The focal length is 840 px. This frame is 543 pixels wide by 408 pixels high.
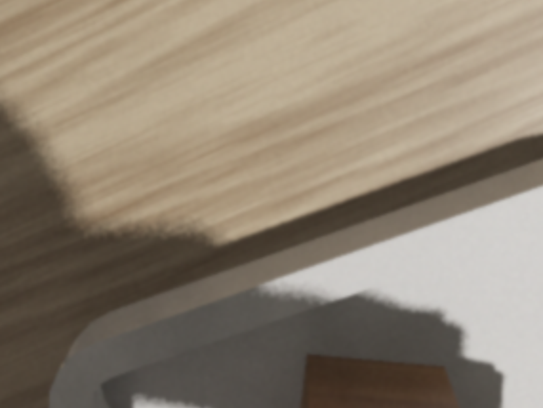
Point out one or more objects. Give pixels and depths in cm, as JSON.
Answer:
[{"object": "tray", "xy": [515, 361], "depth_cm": 12.7}]

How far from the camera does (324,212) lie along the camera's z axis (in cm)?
12.4

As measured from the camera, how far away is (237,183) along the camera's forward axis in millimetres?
124

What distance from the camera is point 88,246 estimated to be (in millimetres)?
127

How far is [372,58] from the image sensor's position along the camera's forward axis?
11.8cm

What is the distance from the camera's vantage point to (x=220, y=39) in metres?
0.118
